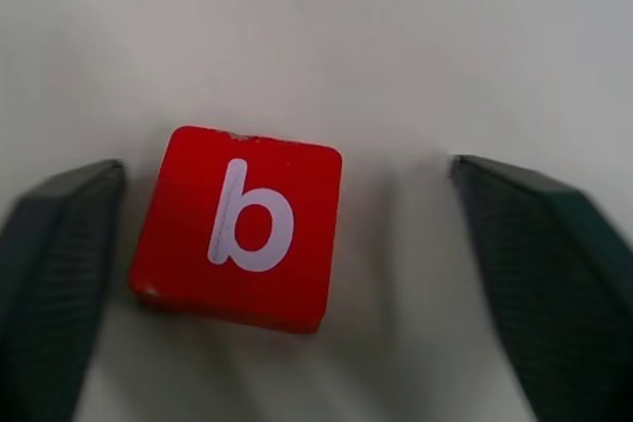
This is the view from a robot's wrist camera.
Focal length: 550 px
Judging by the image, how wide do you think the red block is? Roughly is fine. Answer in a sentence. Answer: It measures about 3 centimetres.
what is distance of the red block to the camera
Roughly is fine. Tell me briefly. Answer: 9 centimetres or so.
